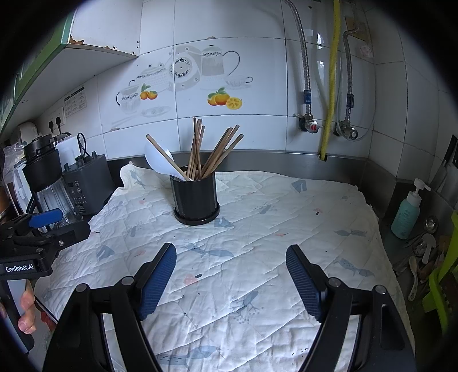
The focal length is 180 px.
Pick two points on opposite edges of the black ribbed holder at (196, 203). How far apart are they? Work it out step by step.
Actual size ≈ 9.5 cm
Edges: (174, 201), (216, 197)
Size in the image = sqrt((216 - 174)^2 + (201 - 197)^2) = 42 px
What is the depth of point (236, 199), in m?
0.478
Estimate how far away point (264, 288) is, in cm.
24.2
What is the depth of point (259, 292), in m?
0.238
